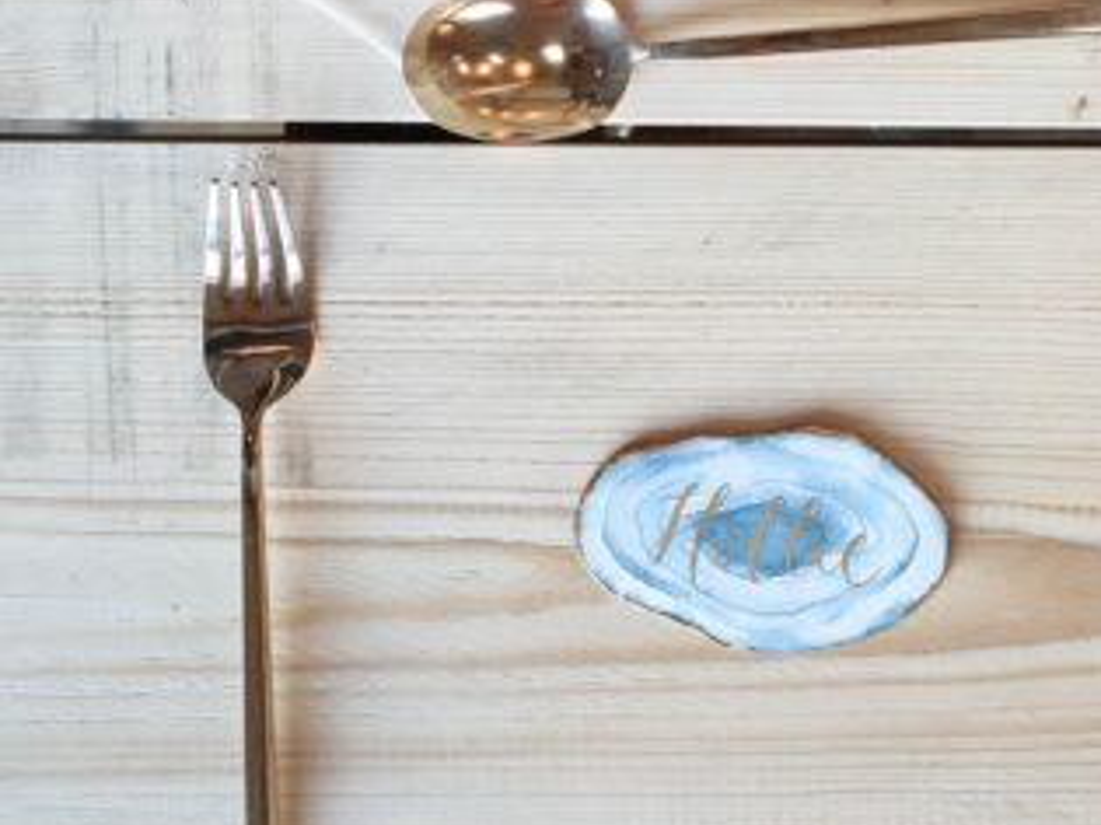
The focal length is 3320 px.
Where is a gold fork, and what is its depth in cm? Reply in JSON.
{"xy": [253, 382], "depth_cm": 88.9}
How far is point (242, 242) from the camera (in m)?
0.888
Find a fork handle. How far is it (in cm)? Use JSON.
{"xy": [256, 707], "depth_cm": 88.7}
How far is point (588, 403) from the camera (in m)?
0.894
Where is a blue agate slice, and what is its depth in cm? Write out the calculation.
Pixel: (763, 536)
Edge pixels: (581, 522), (945, 554)
Span in pixels = √((945 − 581)² + (554 − 522)²) = 365 px
Real span ≈ 9.8 cm
Depth = focal length × real span / span in pixels = 3320 × 9.8 / 365 = 89.1 cm
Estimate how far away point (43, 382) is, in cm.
89.8
